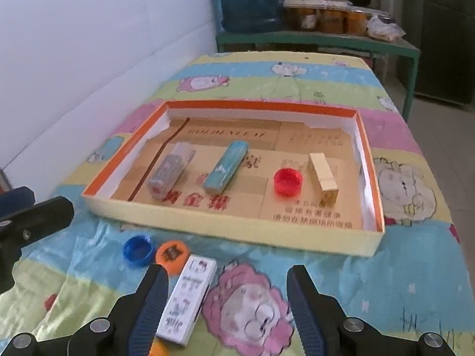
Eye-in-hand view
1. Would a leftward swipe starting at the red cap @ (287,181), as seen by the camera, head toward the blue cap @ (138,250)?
yes
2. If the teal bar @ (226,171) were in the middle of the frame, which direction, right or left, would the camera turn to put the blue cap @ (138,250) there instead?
left
